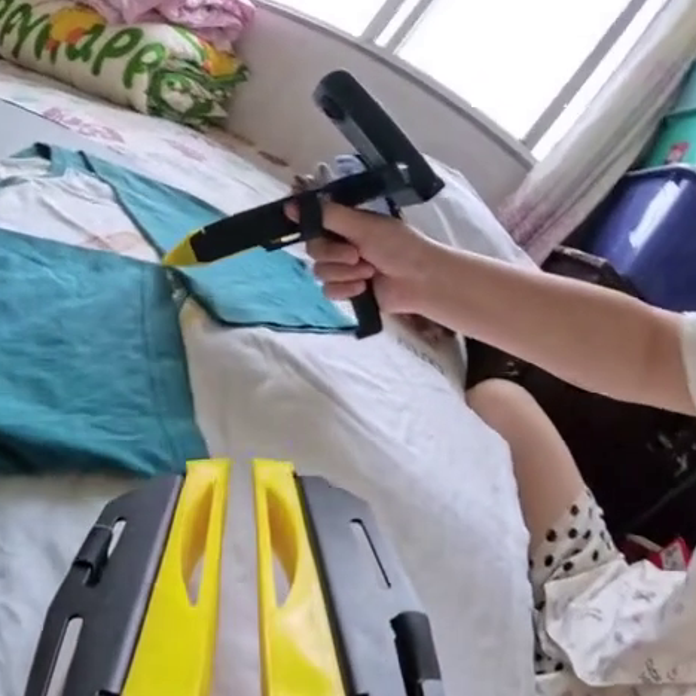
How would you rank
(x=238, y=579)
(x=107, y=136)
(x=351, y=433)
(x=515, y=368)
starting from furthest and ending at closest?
(x=515, y=368) → (x=107, y=136) → (x=351, y=433) → (x=238, y=579)

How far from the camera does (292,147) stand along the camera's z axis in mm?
2525

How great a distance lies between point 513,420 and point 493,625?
658 mm

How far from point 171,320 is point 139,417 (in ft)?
0.518

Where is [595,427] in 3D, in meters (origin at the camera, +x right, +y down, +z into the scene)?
(0.837, 0.211, 1.297)

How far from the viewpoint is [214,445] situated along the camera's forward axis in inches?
13.95

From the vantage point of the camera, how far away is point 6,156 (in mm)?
561

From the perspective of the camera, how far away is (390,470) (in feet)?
1.638

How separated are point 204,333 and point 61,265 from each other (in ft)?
0.607

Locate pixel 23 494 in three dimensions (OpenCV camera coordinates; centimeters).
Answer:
(-21.3, 8.8, 20.8)

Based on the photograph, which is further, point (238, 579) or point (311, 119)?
point (311, 119)

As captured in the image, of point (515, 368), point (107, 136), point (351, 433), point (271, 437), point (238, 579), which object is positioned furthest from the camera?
point (515, 368)

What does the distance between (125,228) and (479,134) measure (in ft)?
7.561

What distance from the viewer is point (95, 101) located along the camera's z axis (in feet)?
4.928

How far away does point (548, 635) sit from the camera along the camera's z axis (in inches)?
29.44

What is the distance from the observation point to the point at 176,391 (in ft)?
1.195

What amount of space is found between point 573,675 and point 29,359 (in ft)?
3.460

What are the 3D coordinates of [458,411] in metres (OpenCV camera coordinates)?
(0.221, 0.116, 0.825)

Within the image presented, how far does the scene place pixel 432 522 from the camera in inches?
18.78

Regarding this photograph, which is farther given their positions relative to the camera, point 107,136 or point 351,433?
point 107,136

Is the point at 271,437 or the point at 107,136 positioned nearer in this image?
the point at 271,437

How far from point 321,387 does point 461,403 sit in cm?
45.0

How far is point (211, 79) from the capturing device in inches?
81.38
